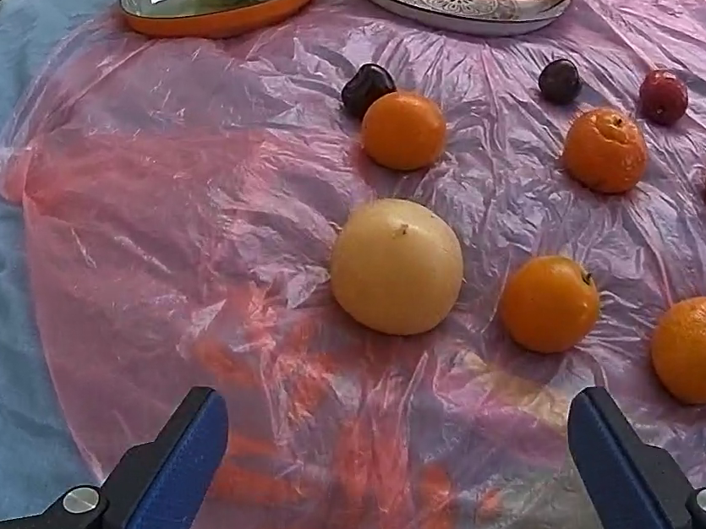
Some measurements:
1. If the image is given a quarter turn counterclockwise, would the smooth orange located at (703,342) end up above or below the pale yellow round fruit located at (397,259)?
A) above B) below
A
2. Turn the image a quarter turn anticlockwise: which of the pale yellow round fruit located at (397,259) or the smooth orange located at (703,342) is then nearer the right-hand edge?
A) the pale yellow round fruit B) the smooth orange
B
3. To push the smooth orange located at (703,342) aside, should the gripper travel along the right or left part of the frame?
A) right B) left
A
